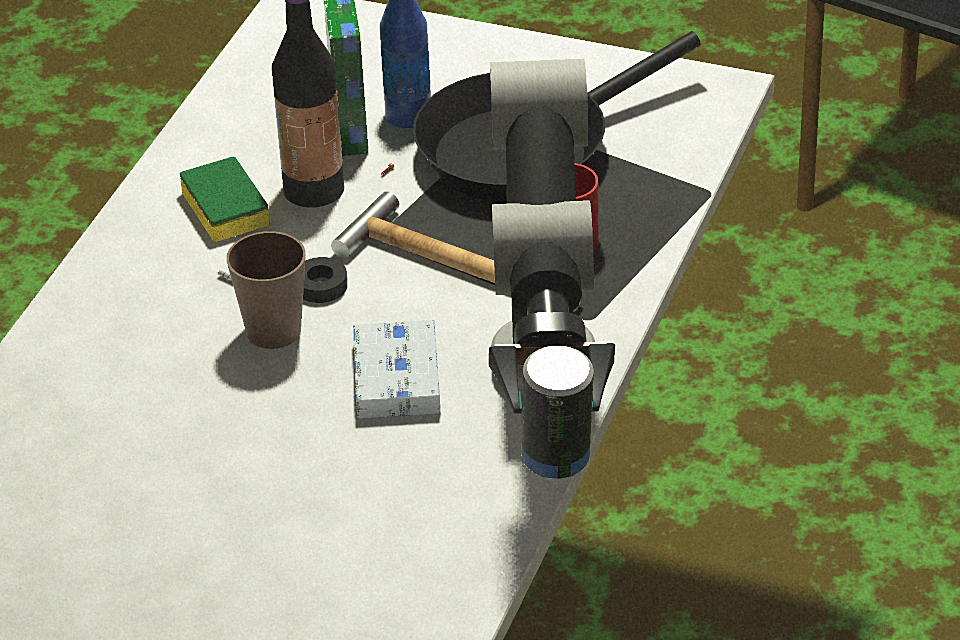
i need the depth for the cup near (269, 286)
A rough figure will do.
About 3.2 metres.
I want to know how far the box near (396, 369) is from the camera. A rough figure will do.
About 3.2 metres.
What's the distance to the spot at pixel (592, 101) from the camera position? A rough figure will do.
About 3.5 metres.
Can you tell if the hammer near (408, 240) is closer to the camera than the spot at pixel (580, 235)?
Nope.
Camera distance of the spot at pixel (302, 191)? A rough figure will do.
About 3.4 metres.
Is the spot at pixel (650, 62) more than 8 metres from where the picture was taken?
Nope.
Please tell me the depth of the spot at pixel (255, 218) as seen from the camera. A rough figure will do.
About 3.4 metres.
